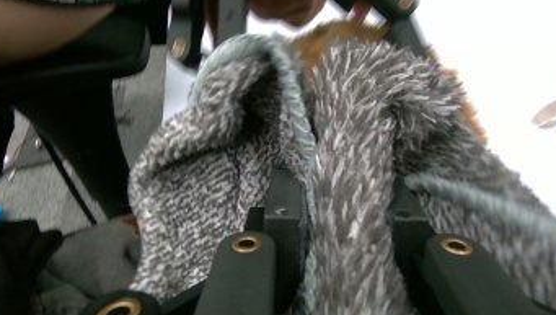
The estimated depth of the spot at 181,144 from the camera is 3.9 inches.
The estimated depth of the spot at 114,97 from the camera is 56.7 inches.
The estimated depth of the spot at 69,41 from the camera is 13.6 inches.
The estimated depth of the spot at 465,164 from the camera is 3.6 inches.
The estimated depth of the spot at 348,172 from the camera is 3.1 inches.
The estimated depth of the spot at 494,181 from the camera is 3.5 inches.
